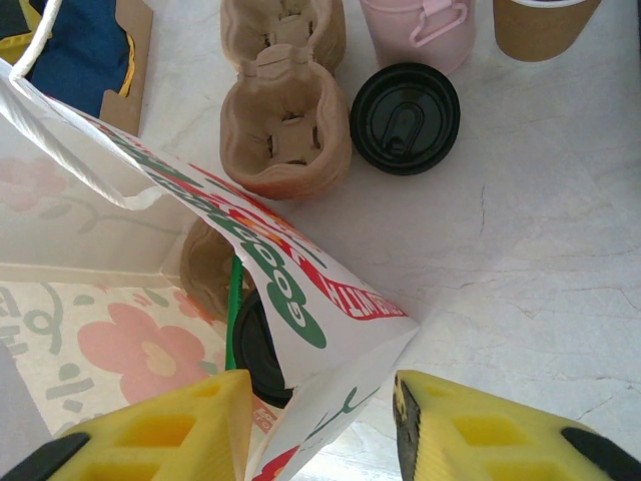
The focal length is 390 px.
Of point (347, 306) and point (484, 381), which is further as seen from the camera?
point (484, 381)

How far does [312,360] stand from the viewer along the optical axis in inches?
4.10

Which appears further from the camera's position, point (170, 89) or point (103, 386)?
point (170, 89)

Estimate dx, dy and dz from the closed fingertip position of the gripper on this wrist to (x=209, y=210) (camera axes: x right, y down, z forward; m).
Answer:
(-0.034, -0.045, 0.028)

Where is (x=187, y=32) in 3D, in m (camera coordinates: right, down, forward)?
(-0.159, -0.260, 0.486)

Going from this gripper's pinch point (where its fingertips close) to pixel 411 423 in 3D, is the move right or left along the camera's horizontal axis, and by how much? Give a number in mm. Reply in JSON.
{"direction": "right", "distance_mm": 17}

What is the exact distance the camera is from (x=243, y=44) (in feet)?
1.186

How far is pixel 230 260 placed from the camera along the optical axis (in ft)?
1.281

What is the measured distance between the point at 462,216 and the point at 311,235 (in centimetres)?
13.8

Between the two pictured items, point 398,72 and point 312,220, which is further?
point 312,220

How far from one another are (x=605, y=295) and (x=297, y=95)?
0.292 m

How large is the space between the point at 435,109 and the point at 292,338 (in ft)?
0.943

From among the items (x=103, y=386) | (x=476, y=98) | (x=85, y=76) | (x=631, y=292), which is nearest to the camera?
(x=103, y=386)

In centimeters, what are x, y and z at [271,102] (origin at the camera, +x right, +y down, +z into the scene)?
(-3.9, -12.4, 35.0)

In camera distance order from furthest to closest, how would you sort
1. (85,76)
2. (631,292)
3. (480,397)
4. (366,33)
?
(85,76)
(366,33)
(631,292)
(480,397)

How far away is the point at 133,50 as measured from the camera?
18.65 inches

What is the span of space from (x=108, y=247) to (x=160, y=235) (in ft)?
0.169

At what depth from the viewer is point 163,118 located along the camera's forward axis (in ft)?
1.555

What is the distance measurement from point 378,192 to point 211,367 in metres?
0.209

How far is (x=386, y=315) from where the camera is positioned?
0.226m

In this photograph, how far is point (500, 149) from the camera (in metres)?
0.339

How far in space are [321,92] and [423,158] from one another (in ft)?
0.330

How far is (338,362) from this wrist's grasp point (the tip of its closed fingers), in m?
0.026

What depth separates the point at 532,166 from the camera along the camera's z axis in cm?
32.8

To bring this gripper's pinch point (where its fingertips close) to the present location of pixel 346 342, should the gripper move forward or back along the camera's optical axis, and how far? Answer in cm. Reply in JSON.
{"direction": "forward", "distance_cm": 4.2}

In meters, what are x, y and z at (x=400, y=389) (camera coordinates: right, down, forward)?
(0.018, 0.032, 0.085)

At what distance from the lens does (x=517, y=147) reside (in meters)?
0.334
